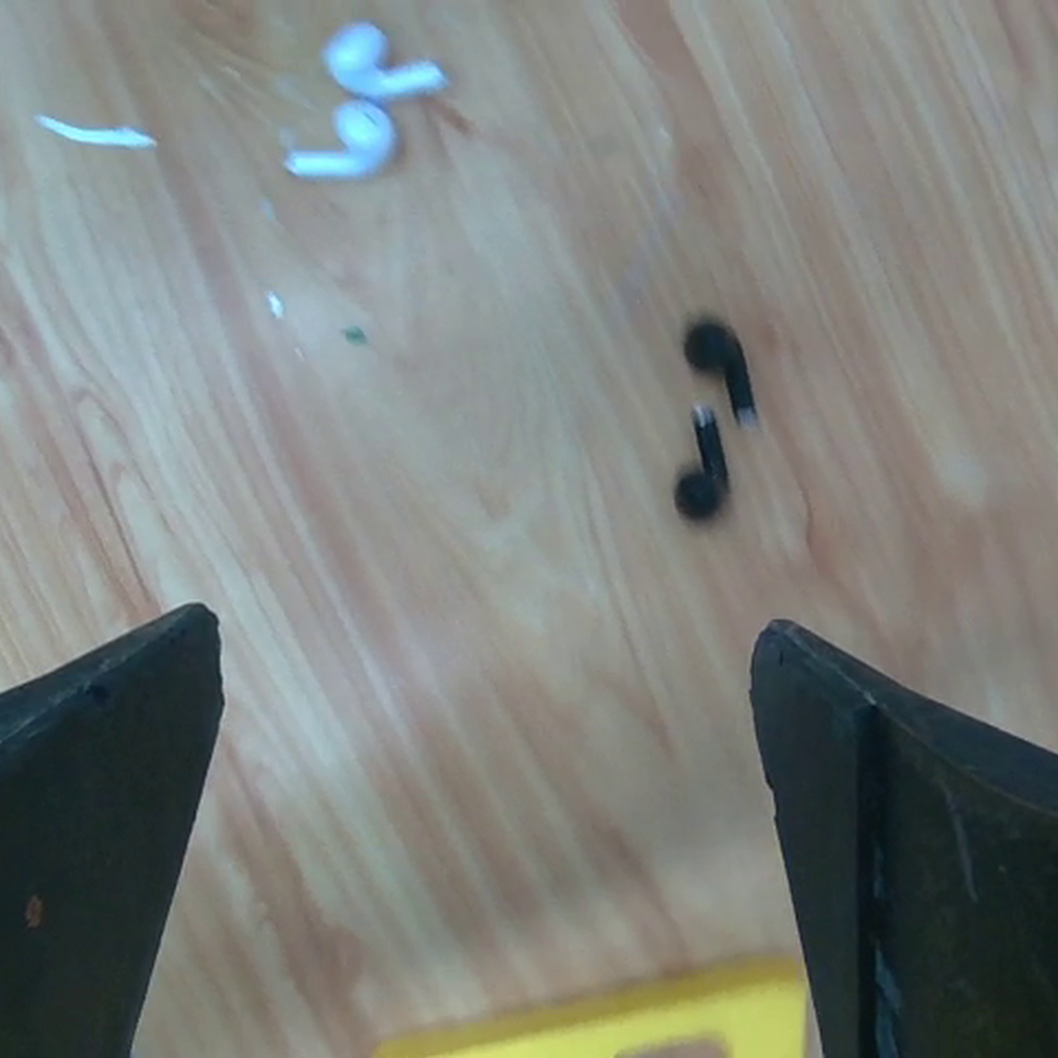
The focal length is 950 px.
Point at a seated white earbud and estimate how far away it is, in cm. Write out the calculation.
Location: (364, 126)
Endpoints: (318, 178), (384, 112)
Apparent span = sqrt((384 - 318)**2 + (178 - 112)**2) = 93 px
Actual span ~ 2.6 cm
Depth = focal length * actual span / apparent span = 950 * 2.6 / 93 = 26.6 cm
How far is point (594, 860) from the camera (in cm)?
27.5
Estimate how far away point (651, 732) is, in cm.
27.2
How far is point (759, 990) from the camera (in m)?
0.261
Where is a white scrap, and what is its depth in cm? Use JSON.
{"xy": [106, 137], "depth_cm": 27.1}
